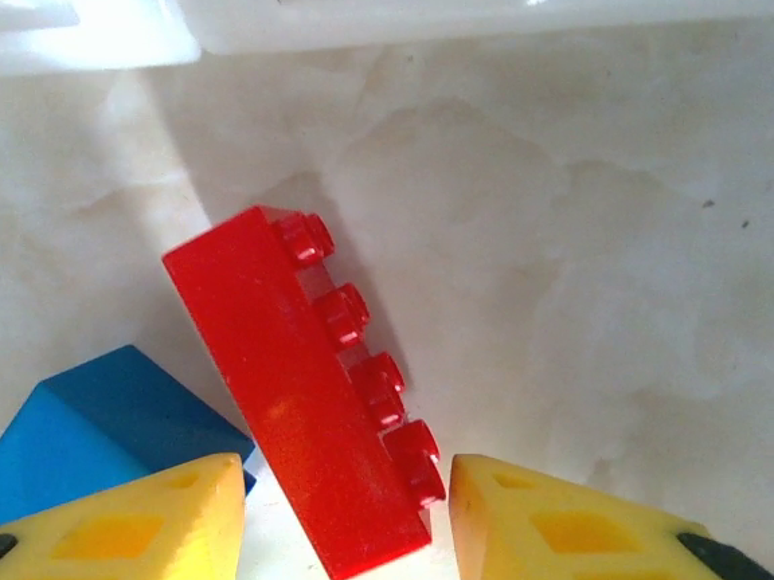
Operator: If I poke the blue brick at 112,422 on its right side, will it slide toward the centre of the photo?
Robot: no
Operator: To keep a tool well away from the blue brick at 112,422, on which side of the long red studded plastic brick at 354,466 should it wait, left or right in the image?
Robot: right
